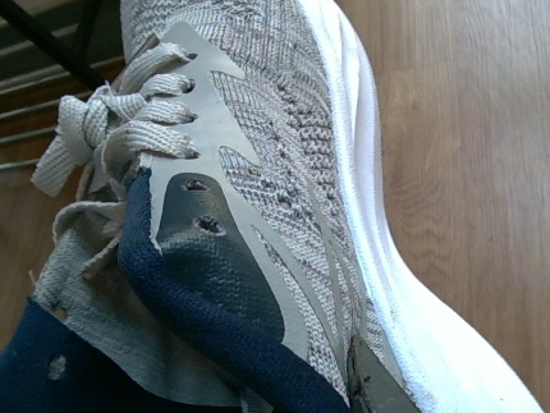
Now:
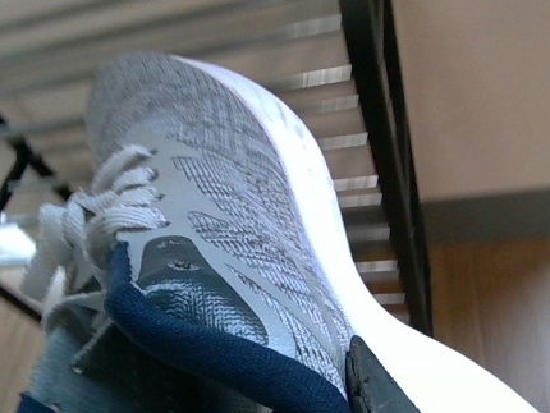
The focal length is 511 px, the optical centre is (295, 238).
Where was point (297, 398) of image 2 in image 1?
on the gripper
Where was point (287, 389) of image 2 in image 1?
on the gripper
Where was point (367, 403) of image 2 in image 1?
on the gripper
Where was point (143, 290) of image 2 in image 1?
on the gripper
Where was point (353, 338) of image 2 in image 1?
on the gripper
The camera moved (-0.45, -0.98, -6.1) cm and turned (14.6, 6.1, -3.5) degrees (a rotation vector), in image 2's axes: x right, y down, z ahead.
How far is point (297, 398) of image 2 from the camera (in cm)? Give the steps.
Same point in image 1: it moves with the camera, so can't triangulate
Estimated depth: about 7.3 cm
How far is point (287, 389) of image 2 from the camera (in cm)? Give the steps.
Same point in image 1: it moves with the camera, so can't triangulate
Estimated depth: about 7.3 cm
